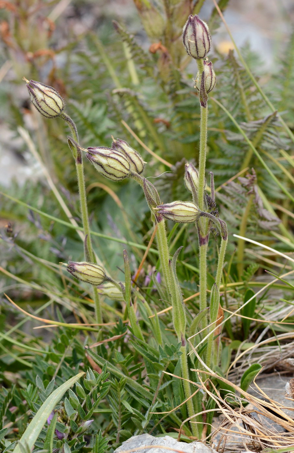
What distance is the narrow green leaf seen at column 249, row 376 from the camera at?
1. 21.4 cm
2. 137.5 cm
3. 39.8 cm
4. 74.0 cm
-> 1
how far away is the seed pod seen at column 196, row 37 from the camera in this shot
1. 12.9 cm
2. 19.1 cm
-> 2
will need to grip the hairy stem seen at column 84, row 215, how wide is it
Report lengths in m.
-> 0.002 m
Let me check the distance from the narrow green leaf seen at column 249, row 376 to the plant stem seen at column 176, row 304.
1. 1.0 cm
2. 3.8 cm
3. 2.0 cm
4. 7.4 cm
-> 2
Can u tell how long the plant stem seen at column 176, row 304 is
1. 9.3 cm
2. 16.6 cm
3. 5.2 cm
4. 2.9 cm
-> 1
